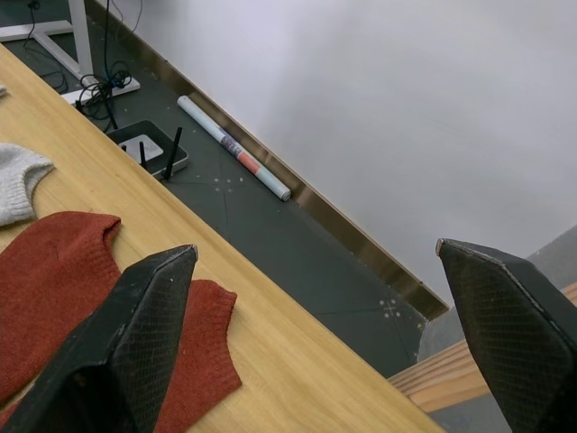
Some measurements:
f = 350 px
[request] What depth does the camera see the red socks located at (x=64, y=288) at?
[reply] 271 mm.
[request] Find the distance between the point at (x=373, y=394) and the red socks located at (x=64, y=288).
[reply] 266 mm.
[request] Is it the point at (x=373, y=394) or the point at (x=464, y=293) that's closer to the camera?
[reply] The point at (x=464, y=293).
[request] Camera-to-point at (x=135, y=327) range?
[reply] 64 mm.
[request] depth from camera for the point at (x=262, y=157)
[reply] 1315 mm.
[request] In this image, which is closer: the point at (x=282, y=165) or the point at (x=144, y=209)?
[reply] The point at (x=144, y=209).
